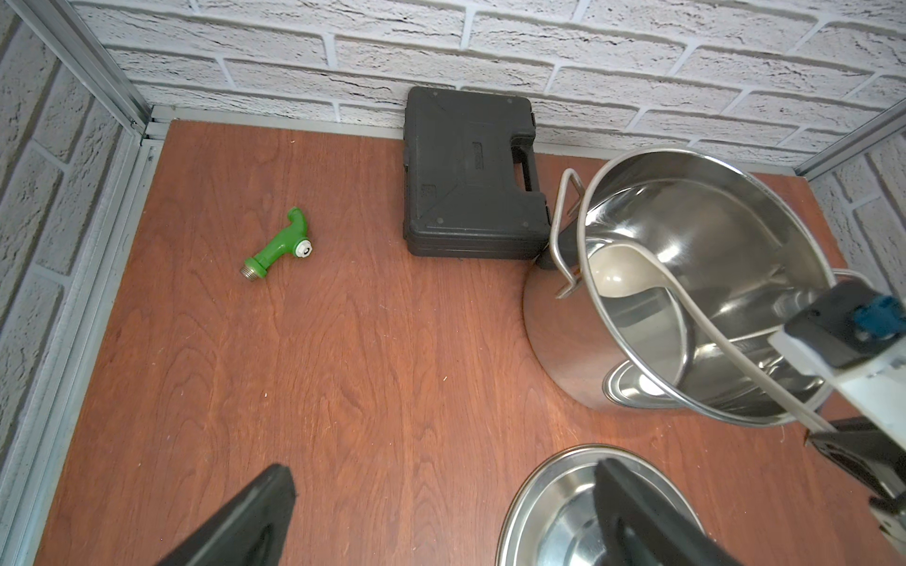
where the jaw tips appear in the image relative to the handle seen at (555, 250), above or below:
Below.
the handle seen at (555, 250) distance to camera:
269 millimetres.
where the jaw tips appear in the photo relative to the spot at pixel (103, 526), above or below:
Above.
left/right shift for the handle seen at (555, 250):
Right by 92 millimetres.
